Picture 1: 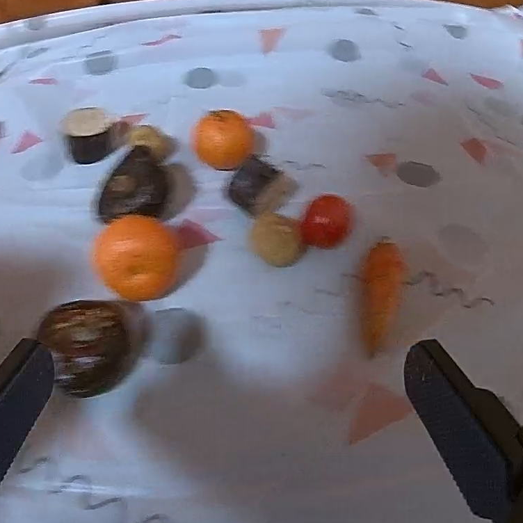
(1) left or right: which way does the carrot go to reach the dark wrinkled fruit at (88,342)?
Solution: left
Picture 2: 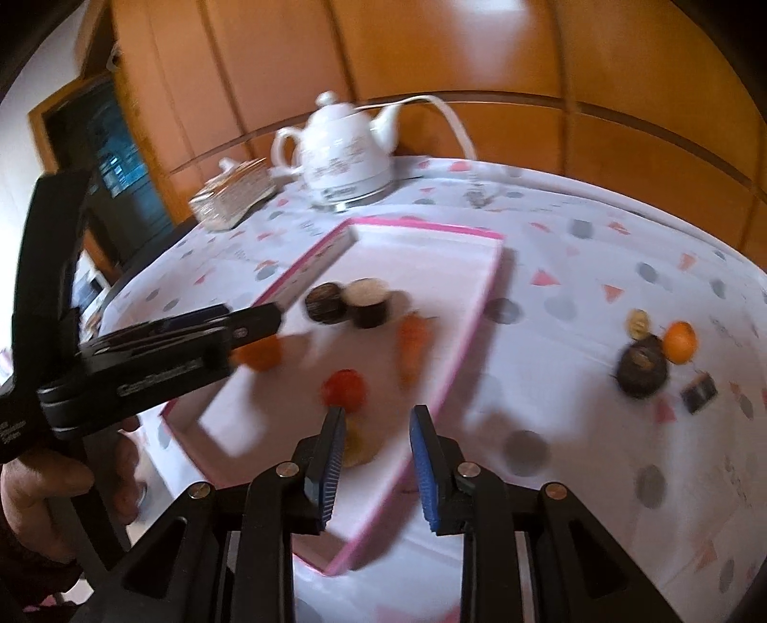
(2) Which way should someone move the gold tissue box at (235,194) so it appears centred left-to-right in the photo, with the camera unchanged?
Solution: right
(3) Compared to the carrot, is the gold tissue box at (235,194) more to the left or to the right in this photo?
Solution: left
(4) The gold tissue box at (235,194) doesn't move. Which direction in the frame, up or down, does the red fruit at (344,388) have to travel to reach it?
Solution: up
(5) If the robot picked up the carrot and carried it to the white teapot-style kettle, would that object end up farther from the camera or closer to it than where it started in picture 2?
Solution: farther
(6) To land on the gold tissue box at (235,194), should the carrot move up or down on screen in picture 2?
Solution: up
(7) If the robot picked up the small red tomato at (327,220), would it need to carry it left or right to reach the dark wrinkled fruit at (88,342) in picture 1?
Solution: left
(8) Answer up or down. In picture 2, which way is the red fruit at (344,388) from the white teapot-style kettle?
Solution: down
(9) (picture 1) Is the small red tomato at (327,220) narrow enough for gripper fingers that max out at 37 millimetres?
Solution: Yes.
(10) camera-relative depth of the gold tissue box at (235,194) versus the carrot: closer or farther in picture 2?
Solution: farther
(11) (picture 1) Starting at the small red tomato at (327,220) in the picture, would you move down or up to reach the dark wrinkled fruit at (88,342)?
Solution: down
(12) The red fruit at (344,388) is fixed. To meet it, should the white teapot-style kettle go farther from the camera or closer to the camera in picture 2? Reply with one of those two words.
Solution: closer
